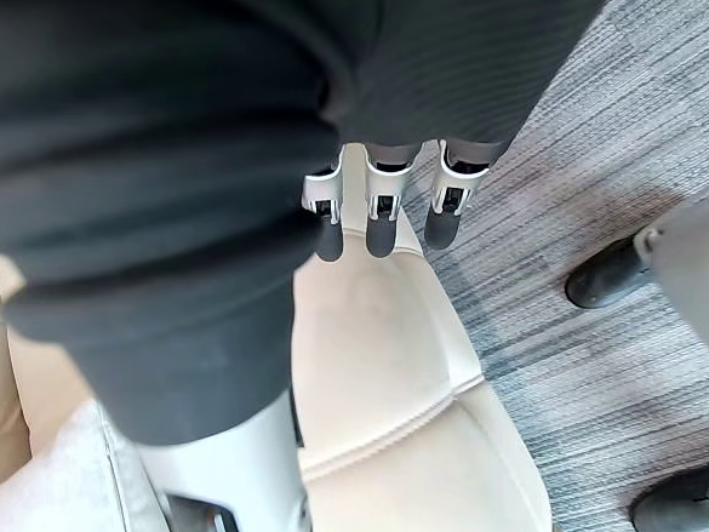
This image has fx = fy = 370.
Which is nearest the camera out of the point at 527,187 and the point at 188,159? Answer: point at 188,159
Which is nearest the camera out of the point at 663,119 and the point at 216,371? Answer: point at 216,371
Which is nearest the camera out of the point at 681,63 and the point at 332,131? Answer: point at 332,131
